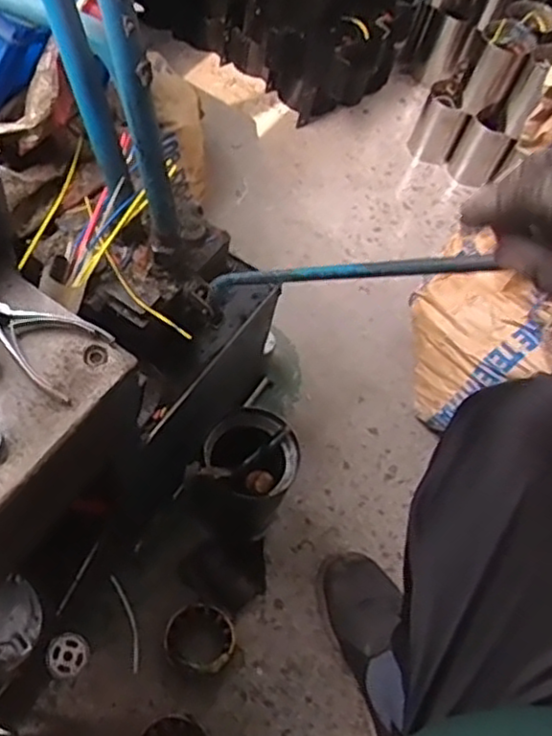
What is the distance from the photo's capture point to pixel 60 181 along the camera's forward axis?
0.748 metres

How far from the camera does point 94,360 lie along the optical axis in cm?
54.1

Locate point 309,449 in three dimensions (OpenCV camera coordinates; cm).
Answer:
(4.6, 12.1, 101.0)

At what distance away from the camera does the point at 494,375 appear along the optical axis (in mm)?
964

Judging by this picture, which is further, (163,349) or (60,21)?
(163,349)

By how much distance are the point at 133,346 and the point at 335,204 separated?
0.711 m

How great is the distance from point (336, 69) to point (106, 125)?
31.43 inches

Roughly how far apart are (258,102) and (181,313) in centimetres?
86.4

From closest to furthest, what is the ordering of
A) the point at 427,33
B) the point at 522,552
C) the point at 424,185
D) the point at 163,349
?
the point at 522,552 < the point at 163,349 < the point at 424,185 < the point at 427,33

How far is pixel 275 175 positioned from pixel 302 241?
0.183 meters

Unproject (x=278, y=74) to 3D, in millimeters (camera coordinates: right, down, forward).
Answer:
(1, -604, 1394)

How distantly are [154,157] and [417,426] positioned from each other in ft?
2.092

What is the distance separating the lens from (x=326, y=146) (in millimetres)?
1396

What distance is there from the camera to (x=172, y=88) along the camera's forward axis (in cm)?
110.3

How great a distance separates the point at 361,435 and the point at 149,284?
1.584ft

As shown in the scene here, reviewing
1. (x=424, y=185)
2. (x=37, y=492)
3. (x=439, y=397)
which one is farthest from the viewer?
(x=424, y=185)

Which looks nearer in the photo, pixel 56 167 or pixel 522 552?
pixel 522 552

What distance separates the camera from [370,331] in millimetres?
1125

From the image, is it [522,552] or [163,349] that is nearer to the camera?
[522,552]

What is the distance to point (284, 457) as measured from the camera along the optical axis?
2.802 feet

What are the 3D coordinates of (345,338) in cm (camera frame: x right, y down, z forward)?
(10.9, -4.8, 112.2)

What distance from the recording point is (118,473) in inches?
35.76

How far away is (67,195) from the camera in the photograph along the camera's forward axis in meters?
0.758
